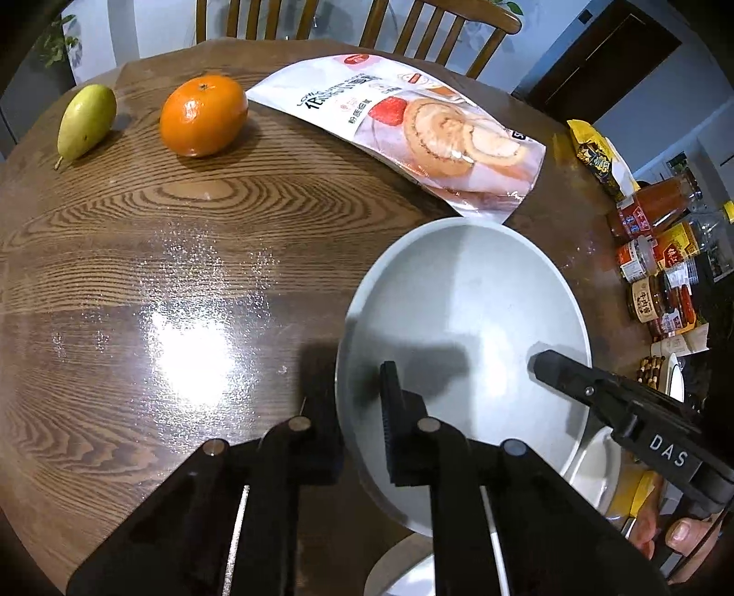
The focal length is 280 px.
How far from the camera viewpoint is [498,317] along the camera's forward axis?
151 millimetres

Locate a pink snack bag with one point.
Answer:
(412, 133)

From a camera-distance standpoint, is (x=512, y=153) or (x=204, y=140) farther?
(x=512, y=153)

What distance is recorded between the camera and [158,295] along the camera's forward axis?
0.122m

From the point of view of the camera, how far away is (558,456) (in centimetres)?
10.5

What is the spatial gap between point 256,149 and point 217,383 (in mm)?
152

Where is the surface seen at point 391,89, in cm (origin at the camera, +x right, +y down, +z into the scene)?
(1.7, -15.8, 16.8)

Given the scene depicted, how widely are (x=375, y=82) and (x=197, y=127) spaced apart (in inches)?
5.61

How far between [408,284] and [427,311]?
23 millimetres

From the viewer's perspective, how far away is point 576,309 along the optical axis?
0.413 ft

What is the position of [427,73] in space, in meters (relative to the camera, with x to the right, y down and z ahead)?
(0.074, -0.289, 0.267)

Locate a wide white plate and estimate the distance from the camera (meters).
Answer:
[458, 298], 0.146 meters

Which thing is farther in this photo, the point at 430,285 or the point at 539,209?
the point at 539,209

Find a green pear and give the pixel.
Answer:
[86, 122]

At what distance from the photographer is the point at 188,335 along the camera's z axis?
0.401 feet

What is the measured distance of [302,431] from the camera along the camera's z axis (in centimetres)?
7.5

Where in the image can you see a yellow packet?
[596,156]

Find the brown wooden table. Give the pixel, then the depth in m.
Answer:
(161, 256), 0.128 m

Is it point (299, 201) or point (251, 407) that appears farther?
point (299, 201)

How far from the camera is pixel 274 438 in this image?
71 millimetres

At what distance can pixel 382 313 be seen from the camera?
11.8 cm
